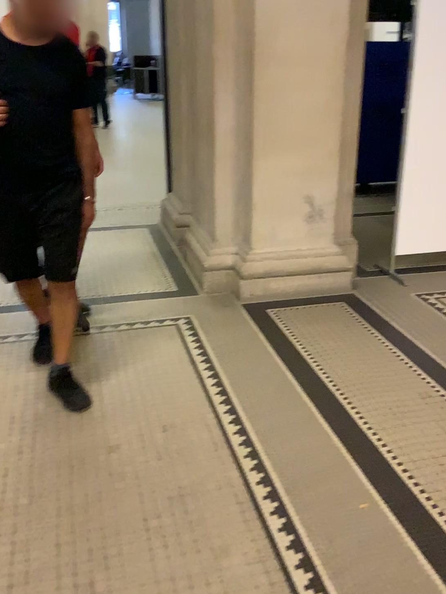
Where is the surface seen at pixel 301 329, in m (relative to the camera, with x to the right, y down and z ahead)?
(0.41, 0.17, 3.44)

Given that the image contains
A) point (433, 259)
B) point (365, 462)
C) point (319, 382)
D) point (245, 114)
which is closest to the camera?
point (365, 462)

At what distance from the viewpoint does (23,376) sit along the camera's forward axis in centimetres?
300

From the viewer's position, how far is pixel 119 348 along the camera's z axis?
327 cm

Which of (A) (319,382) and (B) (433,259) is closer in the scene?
(A) (319,382)

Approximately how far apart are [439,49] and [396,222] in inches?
42.1

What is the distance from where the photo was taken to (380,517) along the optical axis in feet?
6.82

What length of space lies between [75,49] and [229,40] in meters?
1.26

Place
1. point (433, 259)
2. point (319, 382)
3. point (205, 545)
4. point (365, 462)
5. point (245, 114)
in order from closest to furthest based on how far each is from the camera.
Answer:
point (205, 545), point (365, 462), point (319, 382), point (245, 114), point (433, 259)

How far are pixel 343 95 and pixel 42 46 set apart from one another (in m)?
1.87

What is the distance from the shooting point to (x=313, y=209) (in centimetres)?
394

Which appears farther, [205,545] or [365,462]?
[365,462]

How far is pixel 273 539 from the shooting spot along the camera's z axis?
200 cm

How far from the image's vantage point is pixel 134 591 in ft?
5.96

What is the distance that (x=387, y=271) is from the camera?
4.32 meters

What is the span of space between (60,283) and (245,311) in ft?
4.08

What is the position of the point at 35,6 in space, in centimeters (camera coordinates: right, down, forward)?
(-67, -105, 237)

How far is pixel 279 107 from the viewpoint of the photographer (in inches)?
142

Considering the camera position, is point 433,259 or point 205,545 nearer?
point 205,545

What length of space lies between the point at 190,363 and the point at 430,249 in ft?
6.66

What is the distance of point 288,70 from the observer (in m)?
3.55

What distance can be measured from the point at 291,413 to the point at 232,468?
435mm

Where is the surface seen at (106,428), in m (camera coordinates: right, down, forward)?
(-0.45, 0.51, 2.59)
